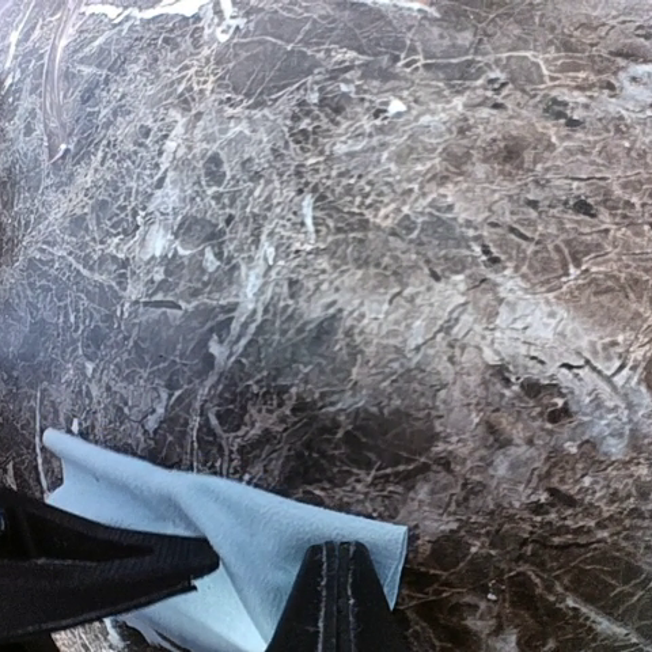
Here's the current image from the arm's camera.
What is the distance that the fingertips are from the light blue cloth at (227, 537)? It measures 0.032 m.
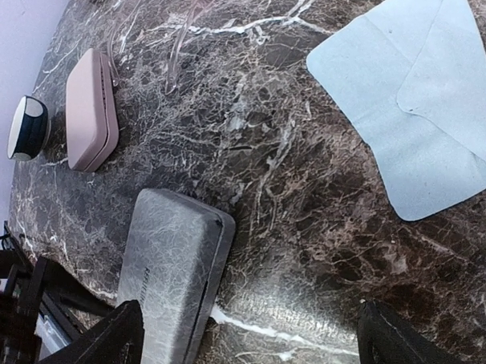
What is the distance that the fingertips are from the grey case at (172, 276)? It measures 0.075 m.
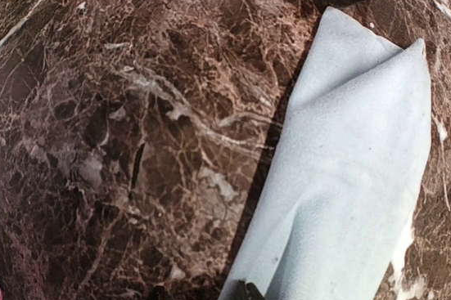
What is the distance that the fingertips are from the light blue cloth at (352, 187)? It measures 0.069 m.
